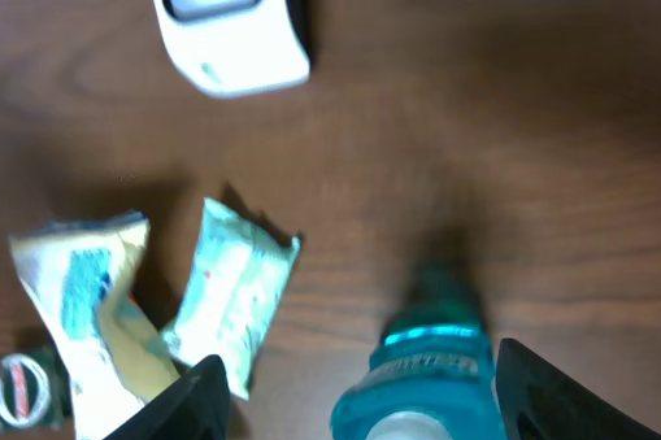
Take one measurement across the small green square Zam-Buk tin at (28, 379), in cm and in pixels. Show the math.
True span ≈ 5.9 cm
Edge pixels: (26, 352), (32, 427)
Span in pixels = √((32 − 26)² + (427 − 352)²) = 75 px
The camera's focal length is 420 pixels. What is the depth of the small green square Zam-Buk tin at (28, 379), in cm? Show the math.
Depth = focal length × true span ÷ span in pixels = 420 × 5.9 ÷ 75 = 33.0 cm
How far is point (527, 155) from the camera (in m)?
0.275
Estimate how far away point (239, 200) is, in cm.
32.4
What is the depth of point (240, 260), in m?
0.289
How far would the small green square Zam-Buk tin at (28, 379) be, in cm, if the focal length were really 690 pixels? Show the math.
Depth = focal length × true span ÷ span in pixels = 690 × 5.9 ÷ 75 = 54.3 cm
